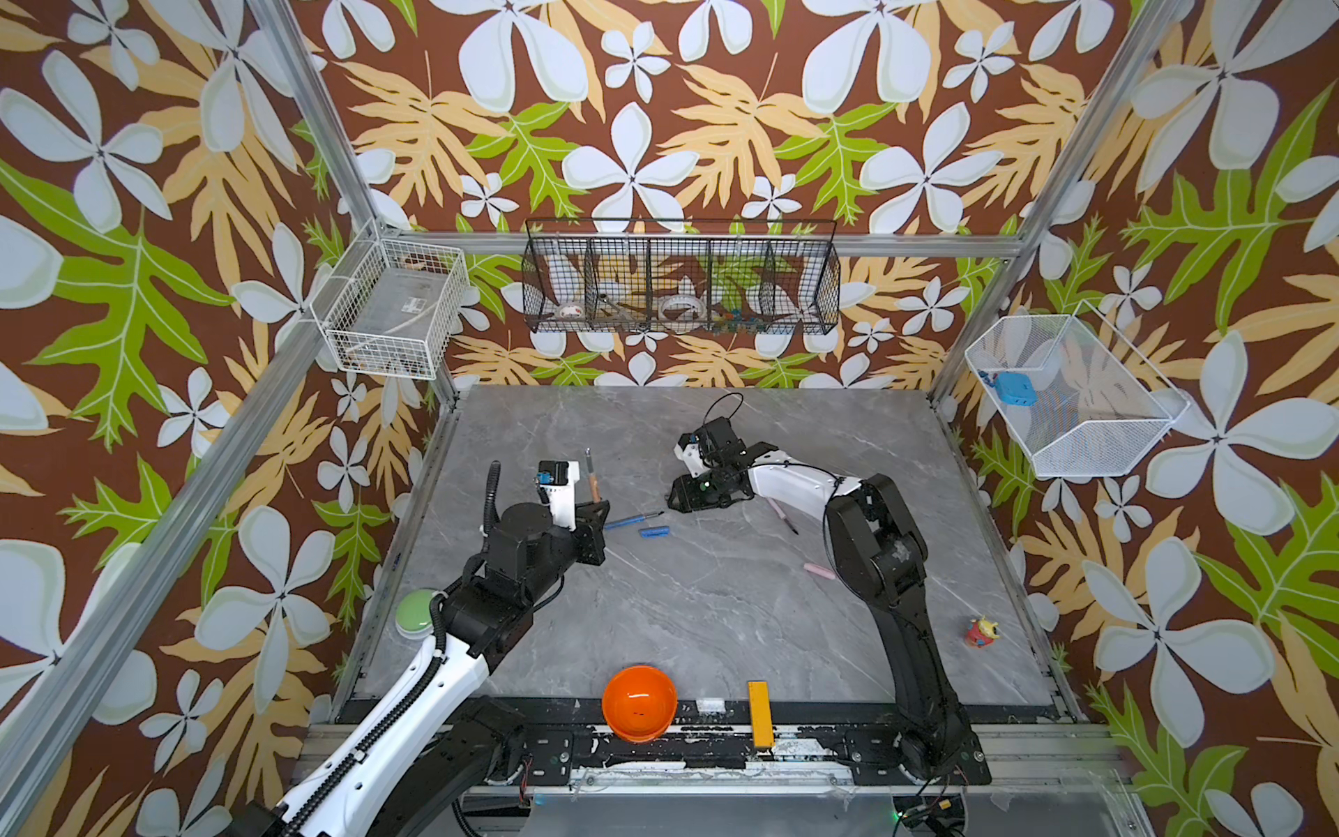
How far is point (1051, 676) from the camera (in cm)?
85.7
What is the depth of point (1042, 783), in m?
0.75
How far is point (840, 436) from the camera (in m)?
1.15
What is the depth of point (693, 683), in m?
0.83
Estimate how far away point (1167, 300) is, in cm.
67.9
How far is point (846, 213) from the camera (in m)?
0.92
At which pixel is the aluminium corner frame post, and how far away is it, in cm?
(1145, 47), 71.3 cm
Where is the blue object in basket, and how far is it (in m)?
(1012, 386), 0.872 m
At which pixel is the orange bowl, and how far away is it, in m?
(639, 702), 0.792 m
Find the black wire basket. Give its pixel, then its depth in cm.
(591, 277), 98.5 cm
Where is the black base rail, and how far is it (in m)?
(517, 739), 0.670 m
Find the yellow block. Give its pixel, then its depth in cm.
(761, 704), 79.6 cm
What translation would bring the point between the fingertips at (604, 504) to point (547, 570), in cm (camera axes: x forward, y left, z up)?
-14.8, 5.1, -6.3
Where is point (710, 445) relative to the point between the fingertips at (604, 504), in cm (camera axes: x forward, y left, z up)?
10.5, -16.6, 8.9
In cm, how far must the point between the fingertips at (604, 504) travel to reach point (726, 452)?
22.3
